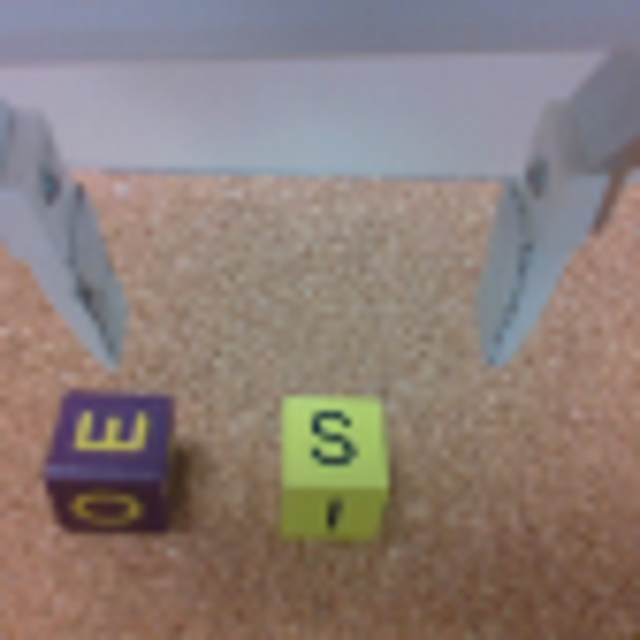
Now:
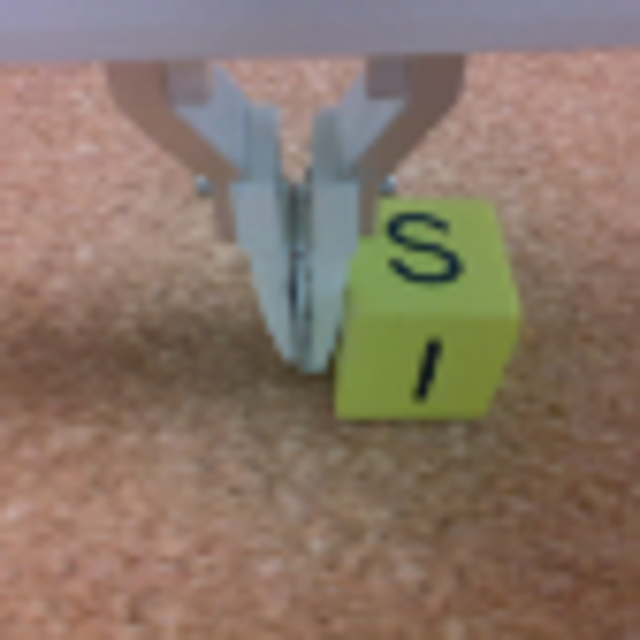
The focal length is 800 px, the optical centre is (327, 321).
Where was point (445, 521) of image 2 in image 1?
out of view
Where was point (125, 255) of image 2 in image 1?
[426, 393]
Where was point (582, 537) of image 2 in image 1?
out of view
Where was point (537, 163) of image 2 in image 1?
out of view
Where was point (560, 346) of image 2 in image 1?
out of view
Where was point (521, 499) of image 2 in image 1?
out of view
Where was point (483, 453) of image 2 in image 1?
out of view
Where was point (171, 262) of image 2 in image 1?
[456, 402]
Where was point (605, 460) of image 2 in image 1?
out of view
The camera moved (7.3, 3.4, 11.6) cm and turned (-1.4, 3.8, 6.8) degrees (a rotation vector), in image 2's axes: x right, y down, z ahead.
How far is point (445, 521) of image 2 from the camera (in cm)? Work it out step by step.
Match in image 1: out of view, so can't triangulate
Depth: about 16.2 cm
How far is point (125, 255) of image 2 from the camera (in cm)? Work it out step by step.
Match in image 1: (426, 393)
Lens distortion: small
Corrected for the turn = (426, 393) rotated by (1.4, -3.8, -6.8) degrees = (379, 364)
Disparity in x = 379 - 125 = 254 px
Pixels from centre = 379 - 327 = 52 px
Depth = (focal length * move right - pixels from centre * move ahead) / disparity = (800 * 7.3 - 52 * 11.6) / 254 = (5840 - 603.2) / 254 = 5236.8 / 254 = 20.6 cm
